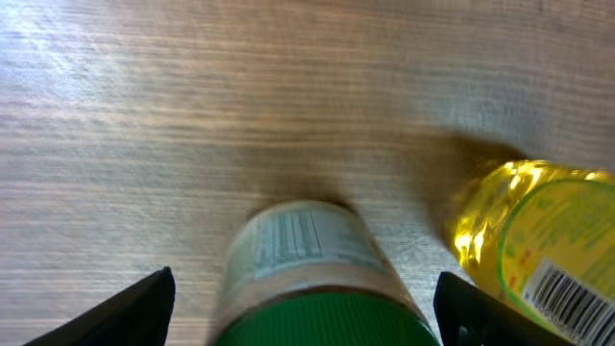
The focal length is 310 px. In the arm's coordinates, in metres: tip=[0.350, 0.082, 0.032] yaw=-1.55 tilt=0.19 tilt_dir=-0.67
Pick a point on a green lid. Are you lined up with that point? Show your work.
Green lid: at (325, 322)
Spot straight below the gripper: (292, 225)
Error right in the image ≈ 0.002 m
Error up in the image ≈ 0.008 m, after correcting for the viewing angle (in raw pixels, the point is below the landing spot)
Image right, in the arm's axes = (cos(yaw), sin(yaw)) = (cos(-1.55), sin(-1.55)) = (0.021, -1.000)
Image up, in the arm's axes = (-sin(yaw), cos(yaw)) = (1.000, 0.021)
Move = error right × image right + error up × image up = 0.002 × (0.021, -1.000) + 0.008 × (1.000, 0.021) = (0.008, -0.002) m
Target = tip + move = (0.350, 0.082) + (0.008, -0.002) = (0.358, 0.080) m
Distance to move = √(0.008² + (-0.002)²) = 0.008 m
Lined up (within 0.02 m)? 0.008 < 0.02, so yes
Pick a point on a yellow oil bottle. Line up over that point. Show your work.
Yellow oil bottle: at (538, 241)
Spot straight below the gripper: (292, 225)
Error right in the image ≈ 0.078 m
Error up in the image ≈ 0.010 m, after correcting for the viewing angle (in raw pixels, the point is below the landing spot)
Image right, in the arm's axes = (cos(yaw), sin(yaw)) = (cos(-1.55), sin(-1.55)) = (0.021, -1.000)
Image up, in the arm's axes = (-sin(yaw), cos(yaw)) = (1.000, 0.021)
Move = error right × image right + error up × image up = 0.078 × (0.021, -1.000) + 0.010 × (1.000, 0.021) = (0.012, -0.078) m
Target = tip + move = (0.350, 0.082) + (0.012, -0.078) = (0.362, 0.004) m
Distance to move = √(0.012² + (-0.078)²) = 0.079 m
Lined up before the move (within 0.02 m)? 0.079 ≥ 0.02, so no
